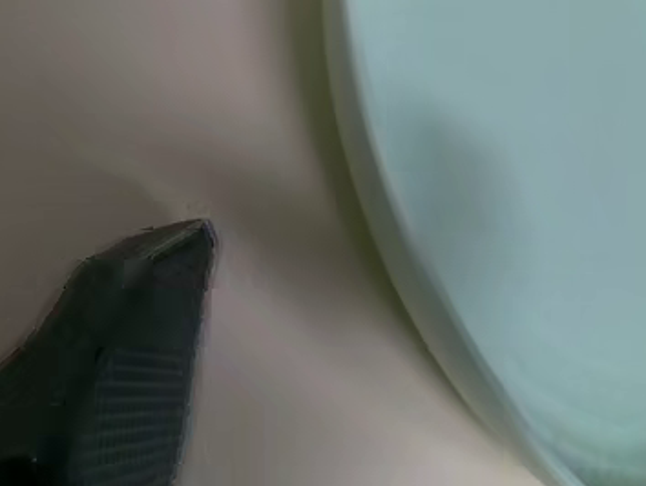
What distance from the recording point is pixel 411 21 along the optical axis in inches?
6.08

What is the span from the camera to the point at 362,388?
13.2cm

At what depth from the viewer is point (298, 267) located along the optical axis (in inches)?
5.15

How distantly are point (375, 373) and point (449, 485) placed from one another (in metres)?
0.03

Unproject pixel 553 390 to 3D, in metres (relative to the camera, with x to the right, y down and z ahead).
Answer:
(0.050, 0.031, 0.153)

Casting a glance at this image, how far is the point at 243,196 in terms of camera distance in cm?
12.8

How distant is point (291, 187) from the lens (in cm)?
13.4

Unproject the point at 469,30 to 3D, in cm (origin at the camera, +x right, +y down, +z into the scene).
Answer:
(3.5, -5.0, 16.6)

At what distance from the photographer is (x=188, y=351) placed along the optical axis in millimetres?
93

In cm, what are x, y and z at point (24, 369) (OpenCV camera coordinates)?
(-2.6, 1.1, 6.6)

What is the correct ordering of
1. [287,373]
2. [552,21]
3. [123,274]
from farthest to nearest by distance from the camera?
[552,21]
[287,373]
[123,274]

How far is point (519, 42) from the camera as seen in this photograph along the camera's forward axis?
177 millimetres

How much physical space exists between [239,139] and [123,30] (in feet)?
0.09

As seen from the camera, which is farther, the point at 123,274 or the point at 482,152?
the point at 482,152

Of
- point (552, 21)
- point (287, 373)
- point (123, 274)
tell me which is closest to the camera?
point (123, 274)

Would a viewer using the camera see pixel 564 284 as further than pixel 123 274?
Yes

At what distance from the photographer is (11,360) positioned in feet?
0.22

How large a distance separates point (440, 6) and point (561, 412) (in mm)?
94

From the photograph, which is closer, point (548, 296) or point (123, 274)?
point (123, 274)

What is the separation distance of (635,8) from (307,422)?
175 millimetres

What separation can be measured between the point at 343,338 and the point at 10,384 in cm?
7.4

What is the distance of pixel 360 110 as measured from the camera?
0.12 m
